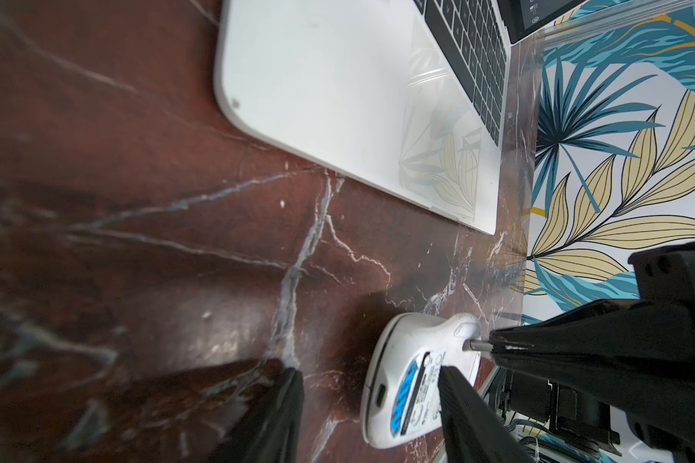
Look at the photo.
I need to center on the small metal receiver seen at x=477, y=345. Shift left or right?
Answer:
To line up with the small metal receiver seen at x=477, y=345, the gripper must shift right.
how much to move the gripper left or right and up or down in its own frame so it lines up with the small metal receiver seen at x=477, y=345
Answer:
The alignment correction needed for the small metal receiver seen at x=477, y=345 in gripper coordinates is 64 millimetres right and 39 millimetres down.
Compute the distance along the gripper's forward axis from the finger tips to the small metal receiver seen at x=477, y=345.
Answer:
Projected onto the approach axis, the distance from the fingertips to the small metal receiver seen at x=477, y=345 comes to 47 millimetres.
